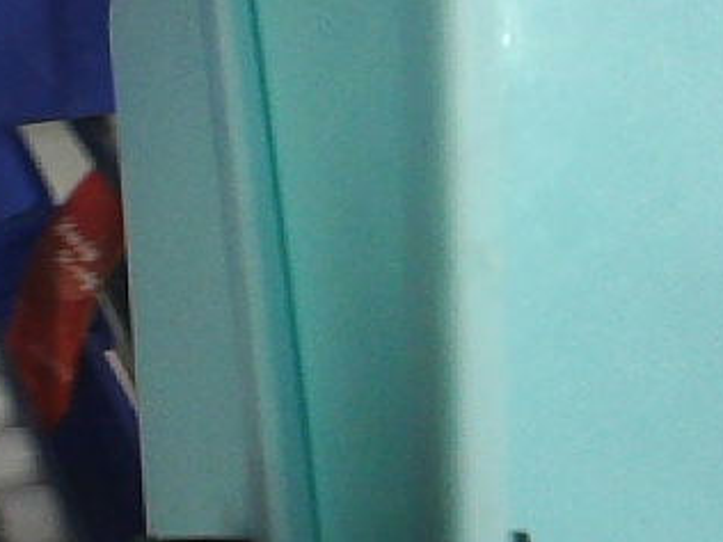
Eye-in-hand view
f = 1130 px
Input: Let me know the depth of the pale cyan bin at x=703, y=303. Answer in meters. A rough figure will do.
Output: Approximately 0.19 meters.
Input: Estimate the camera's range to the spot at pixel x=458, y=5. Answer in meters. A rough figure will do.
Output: I'd estimate 0.08 meters.
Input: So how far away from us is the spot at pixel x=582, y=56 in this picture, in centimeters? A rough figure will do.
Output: Around 18 centimeters.
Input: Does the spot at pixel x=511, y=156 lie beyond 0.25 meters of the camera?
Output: no
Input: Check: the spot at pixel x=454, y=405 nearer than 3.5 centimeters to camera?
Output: no
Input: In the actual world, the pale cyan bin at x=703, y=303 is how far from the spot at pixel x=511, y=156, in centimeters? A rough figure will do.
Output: roughly 5 centimeters
